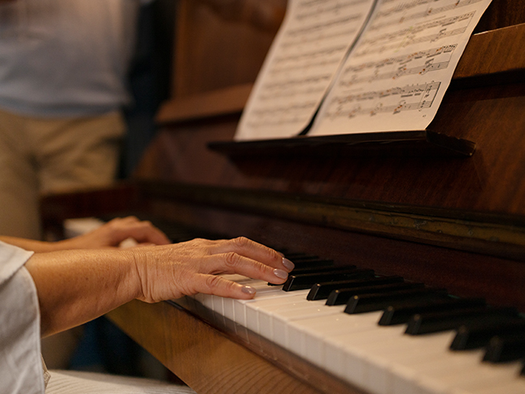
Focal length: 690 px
1. Hey, which is nearer the camera, the khaki trousers or the white piano key near 295,317?
The white piano key.
2. what depth is the black piano key near 457,319 at
(Unit: m) A rough figure will do.
~0.52 meters.
